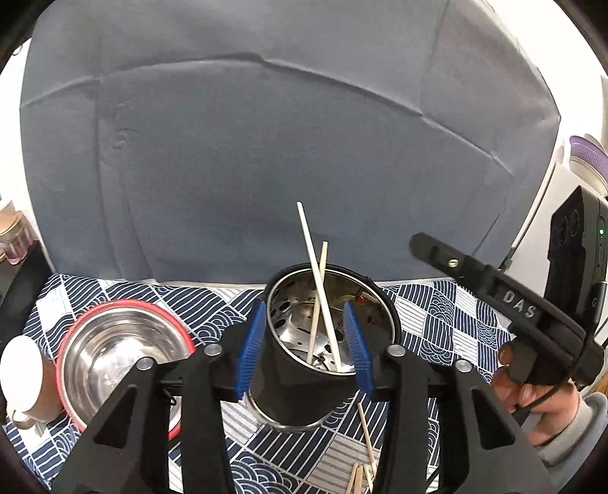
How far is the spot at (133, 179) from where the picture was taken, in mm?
219 millimetres

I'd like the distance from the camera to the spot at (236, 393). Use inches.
2.6 inches

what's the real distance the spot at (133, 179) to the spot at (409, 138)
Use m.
0.356 metres

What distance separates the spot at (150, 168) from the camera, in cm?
21.8 centimetres

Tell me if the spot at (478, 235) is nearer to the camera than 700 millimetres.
Yes

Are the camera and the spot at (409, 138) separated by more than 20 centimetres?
Yes

